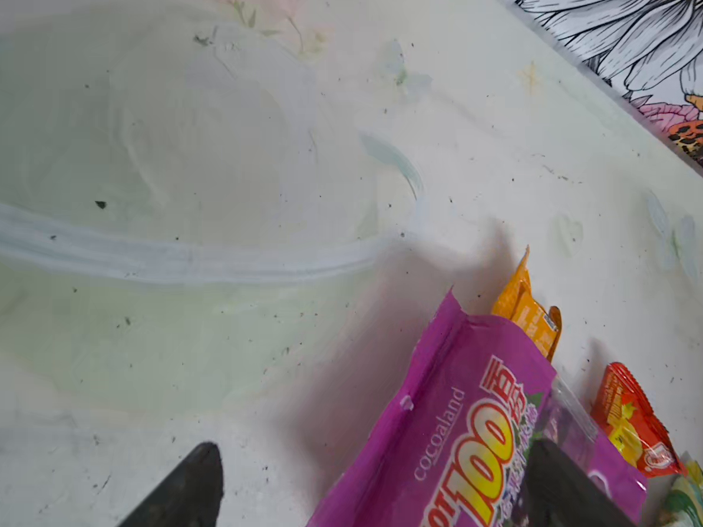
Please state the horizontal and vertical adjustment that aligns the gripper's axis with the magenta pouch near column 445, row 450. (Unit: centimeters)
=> Right by 2.8 cm, down by 6.2 cm.
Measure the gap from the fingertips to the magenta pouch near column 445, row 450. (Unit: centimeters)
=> About 8.5 cm.
